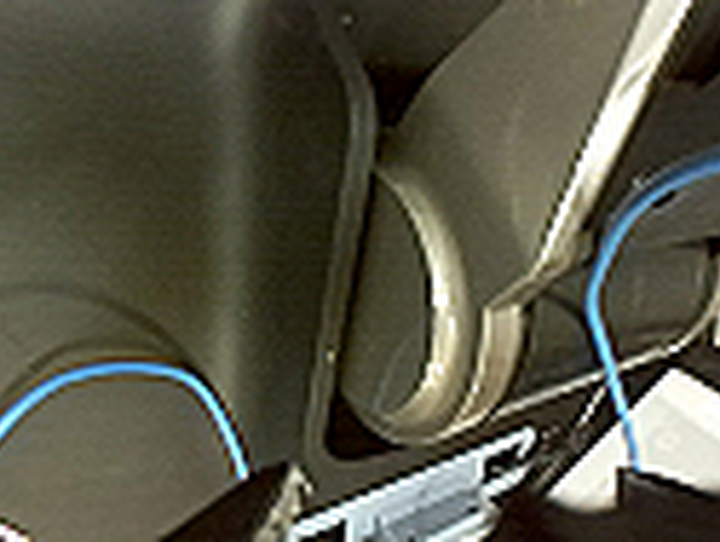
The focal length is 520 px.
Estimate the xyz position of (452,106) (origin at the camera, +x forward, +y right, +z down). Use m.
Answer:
(0.166, 0.029, -0.052)

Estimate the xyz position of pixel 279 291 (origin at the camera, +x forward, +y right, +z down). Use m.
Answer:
(0.205, -0.032, 0.008)

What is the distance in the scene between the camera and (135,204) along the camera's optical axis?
17.9 cm

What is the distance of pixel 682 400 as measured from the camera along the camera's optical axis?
795 mm

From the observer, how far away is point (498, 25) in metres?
0.155

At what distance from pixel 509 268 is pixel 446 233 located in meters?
0.024

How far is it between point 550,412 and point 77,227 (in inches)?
14.04

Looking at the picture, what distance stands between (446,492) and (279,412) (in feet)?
0.572

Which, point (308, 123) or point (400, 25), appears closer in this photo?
point (308, 123)

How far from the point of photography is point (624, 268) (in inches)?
7.48

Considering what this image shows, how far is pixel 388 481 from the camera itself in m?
0.318

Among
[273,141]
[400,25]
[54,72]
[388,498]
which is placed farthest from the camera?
[388,498]

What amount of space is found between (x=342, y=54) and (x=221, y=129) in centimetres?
5.1

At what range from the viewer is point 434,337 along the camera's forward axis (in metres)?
0.169

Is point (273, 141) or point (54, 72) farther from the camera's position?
point (273, 141)

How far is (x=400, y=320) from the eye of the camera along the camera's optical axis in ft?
0.604

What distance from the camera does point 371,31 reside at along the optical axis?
0.798 ft
